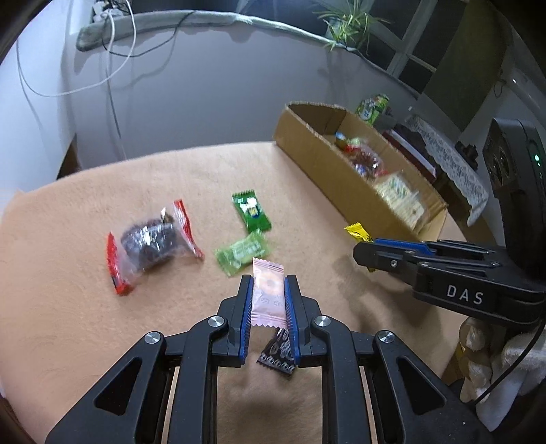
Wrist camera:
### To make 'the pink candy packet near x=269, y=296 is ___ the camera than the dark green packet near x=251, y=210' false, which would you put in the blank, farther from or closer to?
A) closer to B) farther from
B)

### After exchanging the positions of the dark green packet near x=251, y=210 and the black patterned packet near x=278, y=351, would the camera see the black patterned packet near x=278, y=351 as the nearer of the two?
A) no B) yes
A)

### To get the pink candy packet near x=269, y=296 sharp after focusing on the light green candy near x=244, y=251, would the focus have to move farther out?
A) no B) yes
A)

